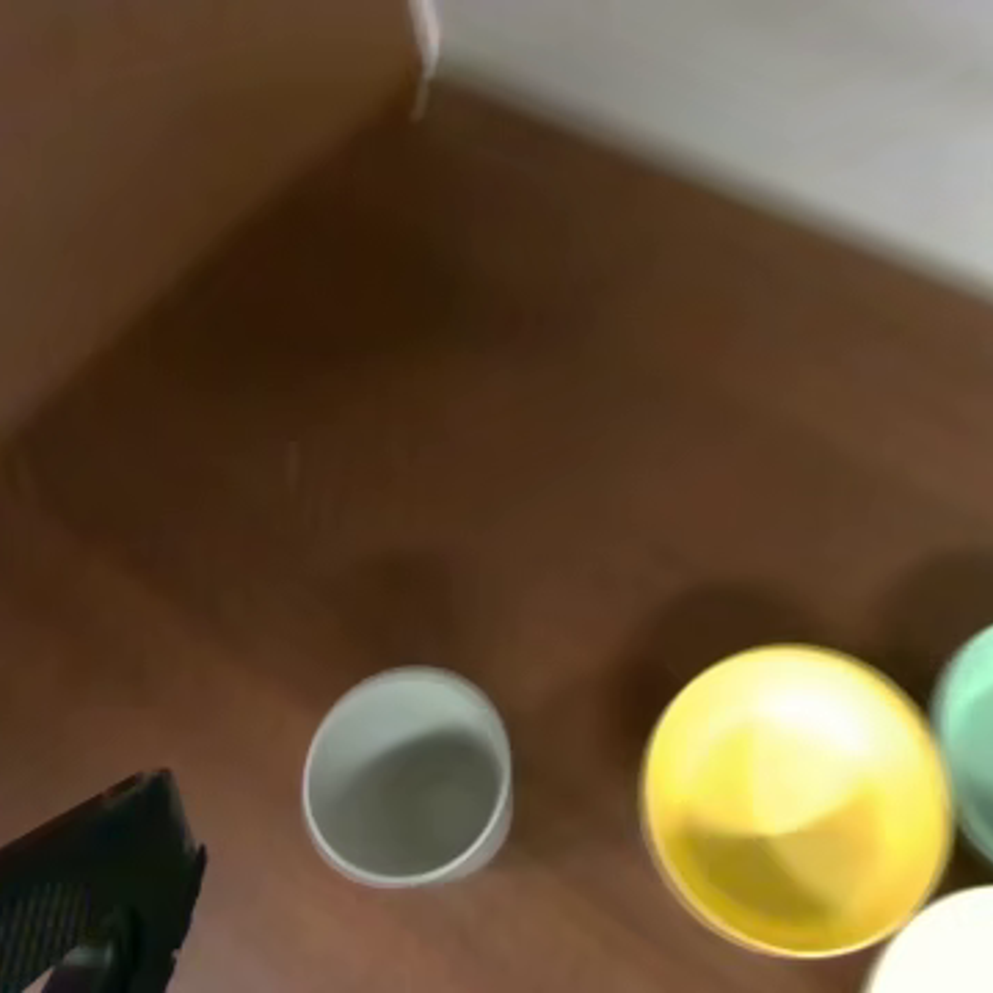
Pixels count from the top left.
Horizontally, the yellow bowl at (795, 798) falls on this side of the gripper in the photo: right
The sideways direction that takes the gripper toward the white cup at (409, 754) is left.
